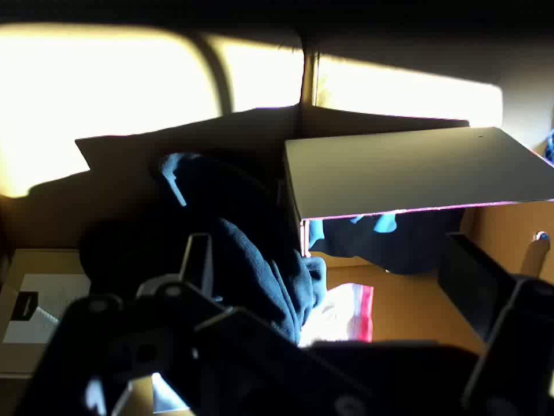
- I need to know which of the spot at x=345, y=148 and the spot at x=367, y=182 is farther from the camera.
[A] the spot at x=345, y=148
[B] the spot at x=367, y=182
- [A]
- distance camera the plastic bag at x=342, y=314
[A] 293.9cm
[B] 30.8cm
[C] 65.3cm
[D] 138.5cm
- [C]
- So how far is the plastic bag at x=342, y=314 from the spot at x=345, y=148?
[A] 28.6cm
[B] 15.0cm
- [A]
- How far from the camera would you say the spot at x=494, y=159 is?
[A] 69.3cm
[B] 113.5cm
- [A]
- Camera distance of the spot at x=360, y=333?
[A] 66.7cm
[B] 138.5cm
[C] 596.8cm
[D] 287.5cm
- [A]
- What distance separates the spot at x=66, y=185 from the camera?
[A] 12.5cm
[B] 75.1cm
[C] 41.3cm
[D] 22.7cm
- [B]
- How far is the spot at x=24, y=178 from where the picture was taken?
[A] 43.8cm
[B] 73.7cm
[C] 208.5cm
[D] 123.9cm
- [B]
